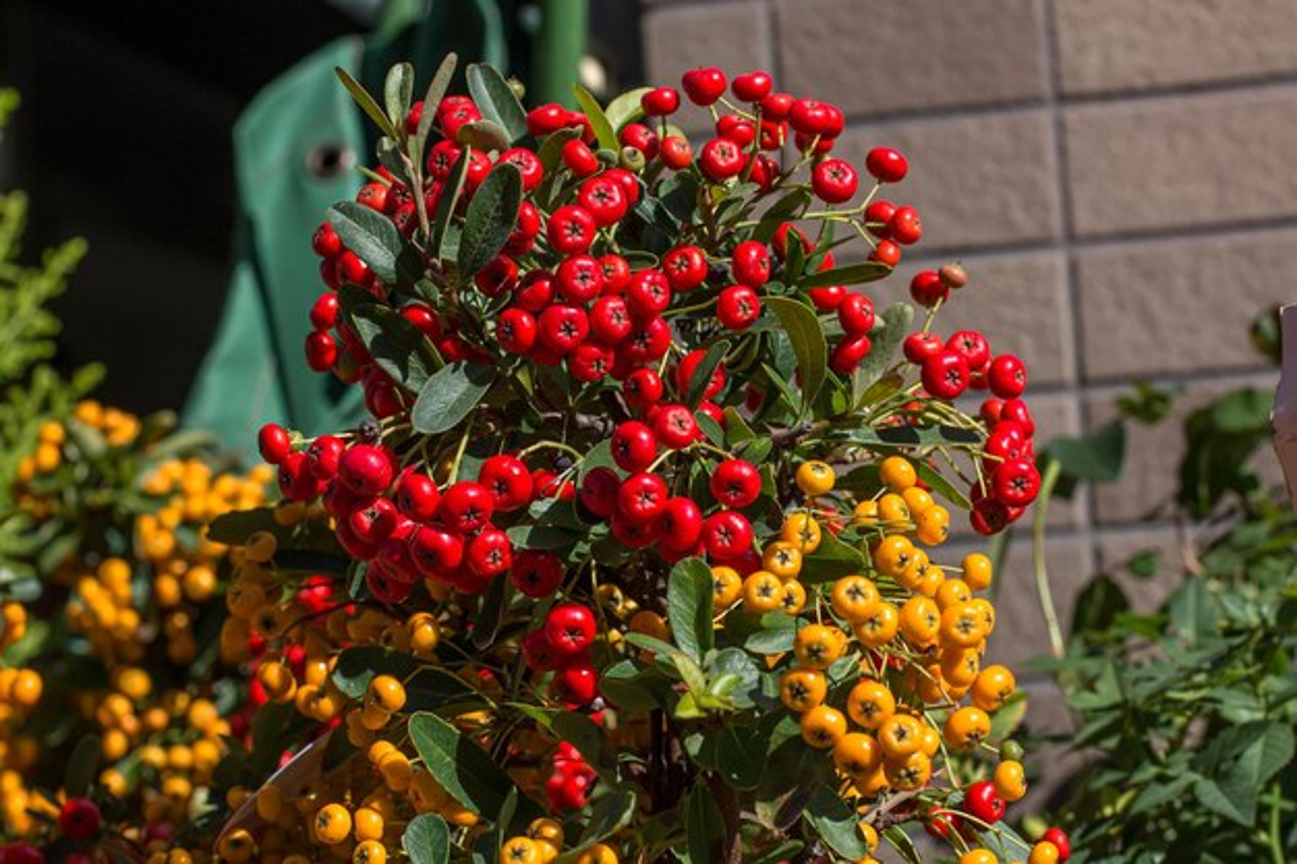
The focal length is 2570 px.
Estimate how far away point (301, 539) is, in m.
0.49
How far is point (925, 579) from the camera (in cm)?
42.3
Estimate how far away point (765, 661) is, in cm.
42.5
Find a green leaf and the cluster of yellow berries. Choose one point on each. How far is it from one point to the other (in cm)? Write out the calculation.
Green leaf: at (460, 765), depth ≈ 42.8 cm
Cluster of yellow berries: at (883, 630), depth ≈ 41.3 cm
Offset across the image ≈ 7.3 cm
Depth offset = 42.8 - 41.3 = 1.5 cm
Distance = √(offset across the image² + depth offset²) = √(7.3² + 1.5²) = 7.5 cm
